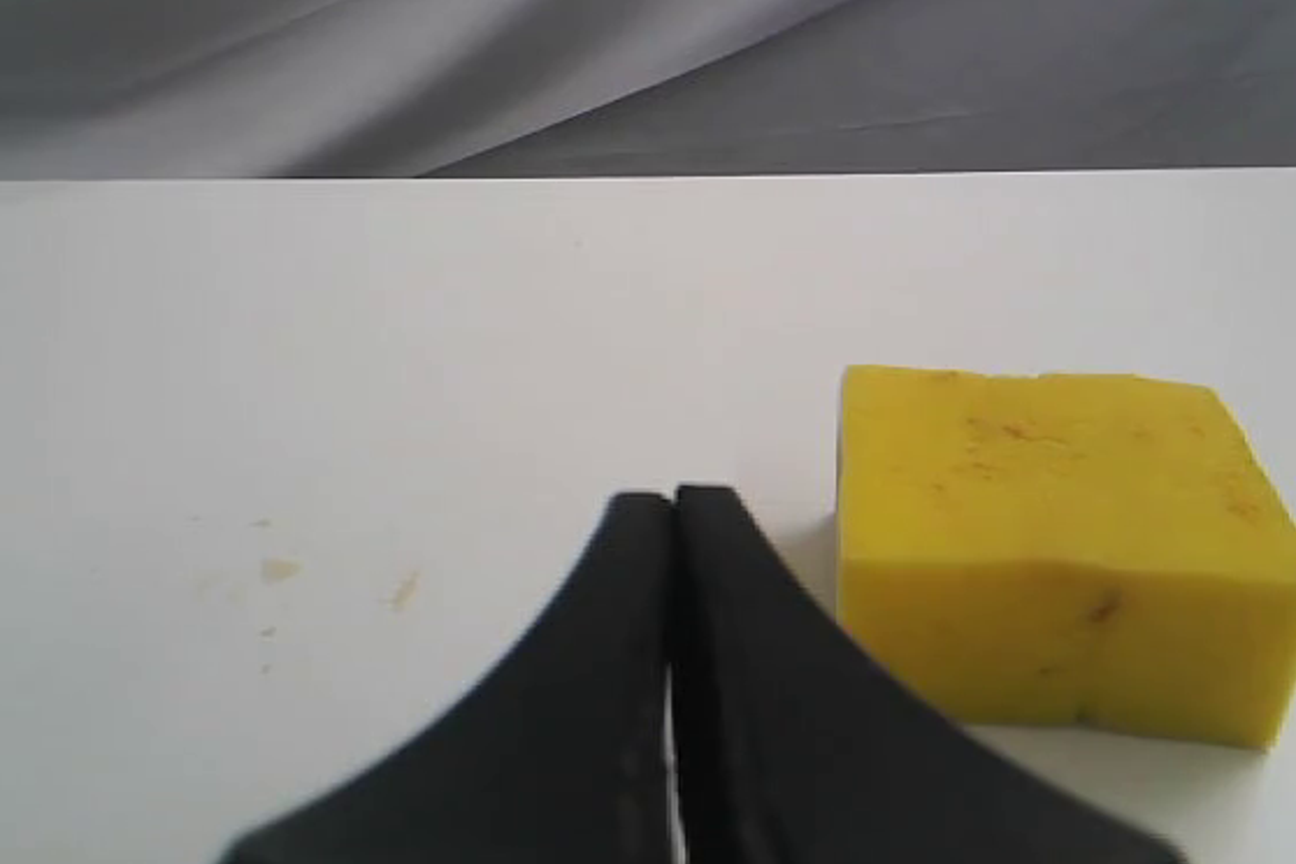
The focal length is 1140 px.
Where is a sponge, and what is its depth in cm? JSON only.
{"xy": [1062, 542], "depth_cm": 30.8}
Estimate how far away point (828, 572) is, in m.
0.391
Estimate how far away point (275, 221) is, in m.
0.660
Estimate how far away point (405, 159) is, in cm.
117.2
